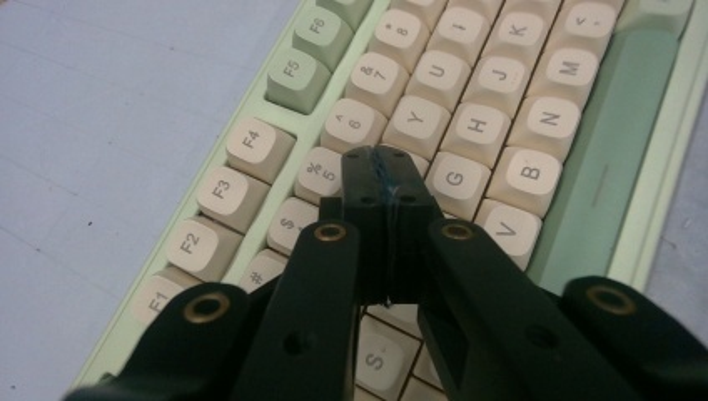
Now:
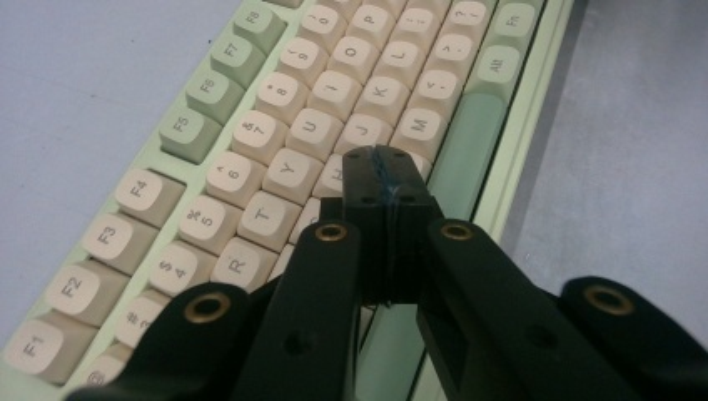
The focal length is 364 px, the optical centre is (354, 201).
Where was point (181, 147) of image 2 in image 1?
[291, 95]
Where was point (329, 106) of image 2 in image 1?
[457, 48]
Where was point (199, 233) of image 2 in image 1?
[321, 188]
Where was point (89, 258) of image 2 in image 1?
[200, 214]
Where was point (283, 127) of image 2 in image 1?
[404, 74]
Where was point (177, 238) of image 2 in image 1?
[291, 194]
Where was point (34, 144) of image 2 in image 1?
[117, 100]
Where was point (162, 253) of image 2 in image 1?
[282, 209]
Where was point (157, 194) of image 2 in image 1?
[271, 146]
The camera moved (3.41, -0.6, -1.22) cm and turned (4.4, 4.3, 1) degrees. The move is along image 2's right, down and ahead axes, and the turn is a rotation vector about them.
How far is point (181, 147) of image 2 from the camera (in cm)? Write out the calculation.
In image 1: (291, 95)
Lens distortion: small
Without the rotation = (291, 95) rotated by (-4.4, -4.3, -1) degrees = (262, 125)
Shift in x = 262 - 181 = 81 px
Pixels from centre = 262 - 354 = -92 px
Depth = (focal length * move right - pixels from centre * move ahead) / shift = (364 * 3.41 - (-92) * (-1.22)) / 81 = (1241.24 - 112.24) / 81 = 1129 / 81 = 13.9 cm
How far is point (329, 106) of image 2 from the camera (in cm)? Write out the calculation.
In image 1: (457, 48)
Lens distortion: small
Without the rotation = (457, 48) rotated by (-4.4, -4.3, -1) degrees = (423, 81)
Shift in x = 423 - 329 = 94 px
Pixels from centre = 423 - 354 = 69 px
Depth = (focal length * move right - pixels from centre * move ahead) / shift = (364 * 3.41 - 69 * (-1.22)) / 94 = (1241.24 - (-84.18)) / 94 = 1325.42 / 94 = 14.1 cm
